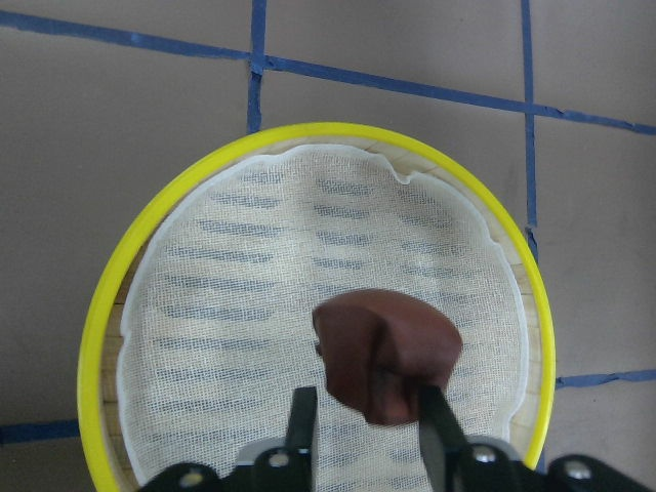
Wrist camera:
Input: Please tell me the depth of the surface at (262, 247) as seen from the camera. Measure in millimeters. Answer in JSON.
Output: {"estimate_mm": 230}
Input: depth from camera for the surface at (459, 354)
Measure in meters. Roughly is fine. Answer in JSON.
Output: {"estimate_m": 0.20}
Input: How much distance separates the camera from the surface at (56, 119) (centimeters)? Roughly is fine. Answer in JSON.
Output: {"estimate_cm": 28}
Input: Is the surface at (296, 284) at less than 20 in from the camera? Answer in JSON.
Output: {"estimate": true}
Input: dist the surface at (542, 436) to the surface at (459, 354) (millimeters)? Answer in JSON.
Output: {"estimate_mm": 89}
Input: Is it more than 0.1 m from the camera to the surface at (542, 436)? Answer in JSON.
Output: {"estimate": true}
